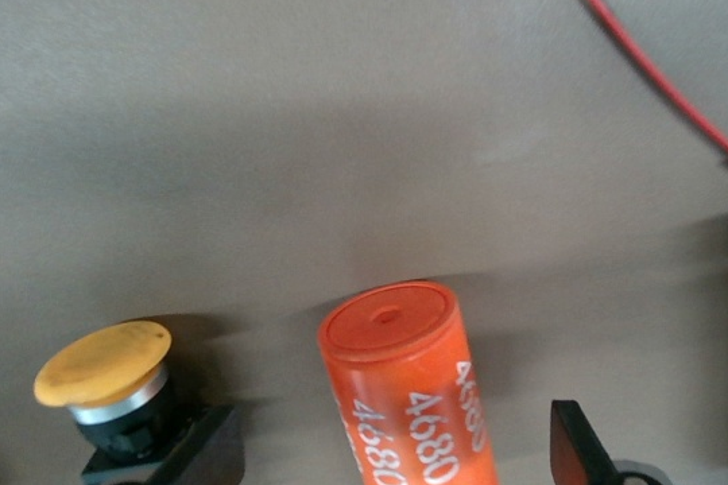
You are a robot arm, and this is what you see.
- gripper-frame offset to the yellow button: Left 3.5 inches, up 0.5 inches, back 0.1 inches.
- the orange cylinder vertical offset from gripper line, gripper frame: Up 0.3 inches.
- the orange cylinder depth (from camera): 6.0 inches.
